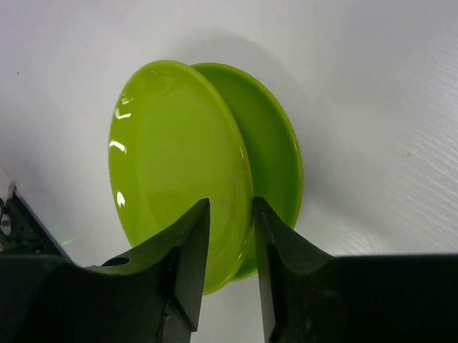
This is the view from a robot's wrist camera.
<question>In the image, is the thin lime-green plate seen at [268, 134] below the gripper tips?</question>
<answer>No.</answer>
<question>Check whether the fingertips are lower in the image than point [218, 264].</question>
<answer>No.</answer>
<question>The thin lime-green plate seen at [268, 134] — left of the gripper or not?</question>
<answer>no</answer>
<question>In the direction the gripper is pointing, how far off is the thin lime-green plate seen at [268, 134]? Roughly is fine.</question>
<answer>Roughly 5cm ahead of the tips.</answer>
